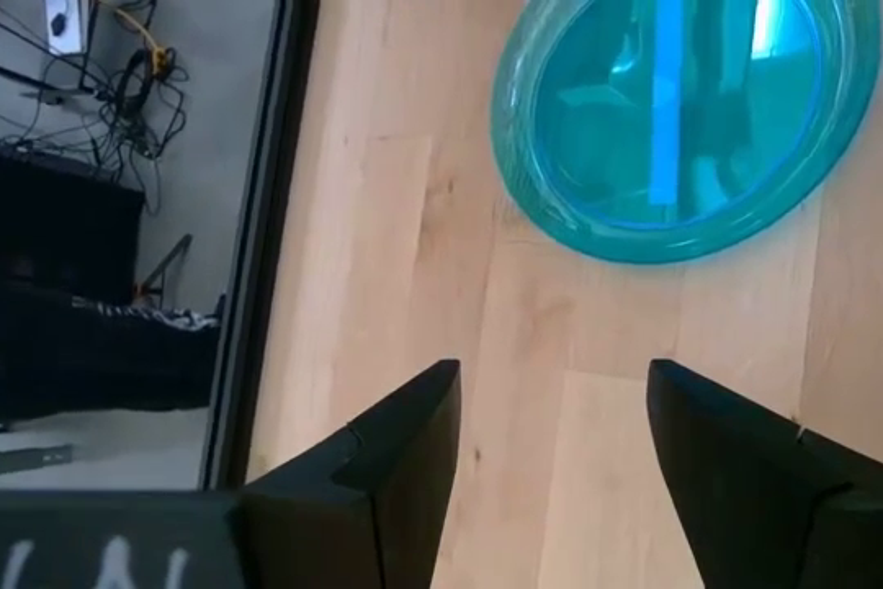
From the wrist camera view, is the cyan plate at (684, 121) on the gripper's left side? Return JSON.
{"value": false}
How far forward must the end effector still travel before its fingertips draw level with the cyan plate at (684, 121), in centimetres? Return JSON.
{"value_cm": 14.0}
